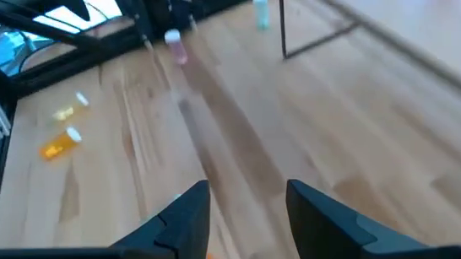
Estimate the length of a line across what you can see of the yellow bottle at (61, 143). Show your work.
Real size: about 6.7 cm
Endpoints: (43, 157), (78, 132)
Apparent size = sqrt((78 - 43)^2 + (157 - 132)^2) = 43 px
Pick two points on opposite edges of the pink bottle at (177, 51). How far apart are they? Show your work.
Real size: about 6.5 cm
Endpoints: (170, 29), (181, 64)
Apparent size = sqrt((181 - 170)^2 + (64 - 29)^2) = 37 px
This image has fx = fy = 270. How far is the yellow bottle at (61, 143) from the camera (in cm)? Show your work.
Distance = focal length * real size / apparent size = 270 * 6.7 / 43 = 42.1 cm
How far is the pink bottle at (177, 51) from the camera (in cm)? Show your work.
Distance = focal length * real size / apparent size = 270 * 6.5 / 37 = 47.4 cm
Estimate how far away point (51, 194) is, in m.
0.405
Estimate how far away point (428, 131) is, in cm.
33.5
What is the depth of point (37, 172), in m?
0.439
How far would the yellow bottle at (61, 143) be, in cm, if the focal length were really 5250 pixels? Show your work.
Distance = focal length * real size / apparent size = 5250 * 6.7 / 43 = 818.0 cm
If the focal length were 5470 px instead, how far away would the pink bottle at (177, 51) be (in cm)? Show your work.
Distance = focal length * real size / apparent size = 5470 * 6.5 / 37 = 960.9 cm
